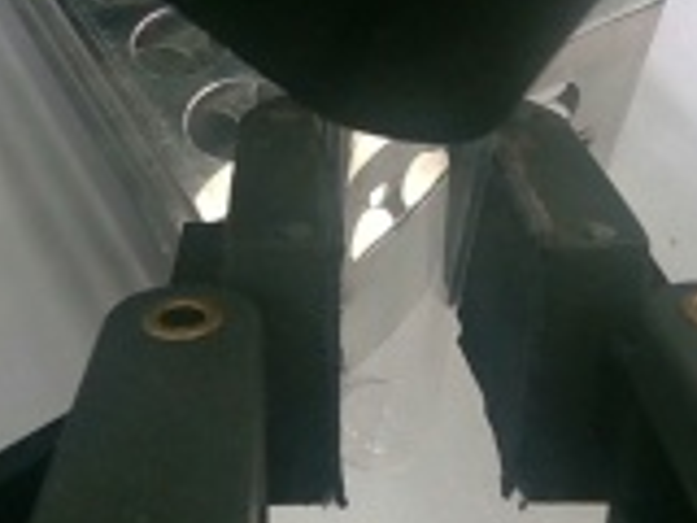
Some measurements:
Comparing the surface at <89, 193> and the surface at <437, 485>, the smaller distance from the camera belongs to the surface at <437, 485>.
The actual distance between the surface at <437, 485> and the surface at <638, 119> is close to 0.118 metres.
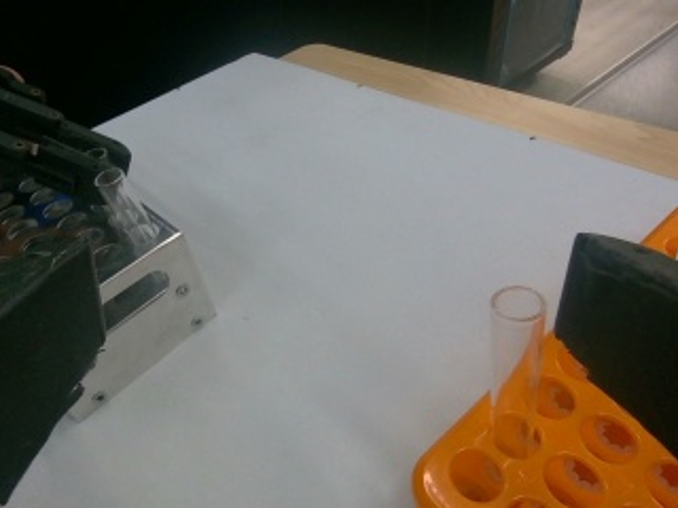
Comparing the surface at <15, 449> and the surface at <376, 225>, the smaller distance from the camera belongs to the surface at <15, 449>.
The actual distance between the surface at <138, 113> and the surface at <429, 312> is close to 0.428 metres.
